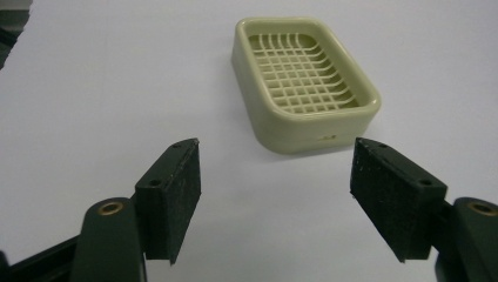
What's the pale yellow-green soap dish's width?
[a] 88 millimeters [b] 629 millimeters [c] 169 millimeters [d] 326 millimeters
a
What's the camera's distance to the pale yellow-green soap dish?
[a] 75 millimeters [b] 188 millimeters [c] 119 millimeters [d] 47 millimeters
b
